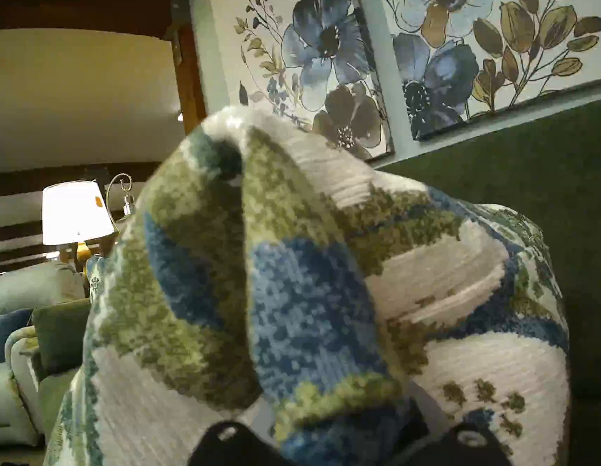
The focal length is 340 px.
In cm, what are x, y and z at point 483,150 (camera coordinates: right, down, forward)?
(30.8, -14.7, 55.1)

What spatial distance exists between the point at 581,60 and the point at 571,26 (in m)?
0.087

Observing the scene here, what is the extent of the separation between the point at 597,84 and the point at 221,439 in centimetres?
97.3

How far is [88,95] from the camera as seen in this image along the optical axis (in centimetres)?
286.1

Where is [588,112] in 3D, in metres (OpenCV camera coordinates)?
(0.421, -0.191, 0.427)

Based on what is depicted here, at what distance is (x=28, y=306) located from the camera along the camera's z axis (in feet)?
7.381

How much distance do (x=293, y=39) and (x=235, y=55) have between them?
413 millimetres

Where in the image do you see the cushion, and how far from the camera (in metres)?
(309, 315), 0.077 metres

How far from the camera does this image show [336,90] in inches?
47.71

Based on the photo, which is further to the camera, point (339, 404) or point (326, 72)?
point (326, 72)

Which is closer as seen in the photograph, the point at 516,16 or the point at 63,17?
the point at 516,16

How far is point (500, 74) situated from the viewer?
31.33 inches

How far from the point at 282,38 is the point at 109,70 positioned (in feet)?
6.273

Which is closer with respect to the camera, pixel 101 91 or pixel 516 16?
pixel 516 16

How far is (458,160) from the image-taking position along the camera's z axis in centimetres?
58.2

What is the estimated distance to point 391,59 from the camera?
1.057 meters

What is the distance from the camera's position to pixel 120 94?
3008mm

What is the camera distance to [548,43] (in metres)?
0.695
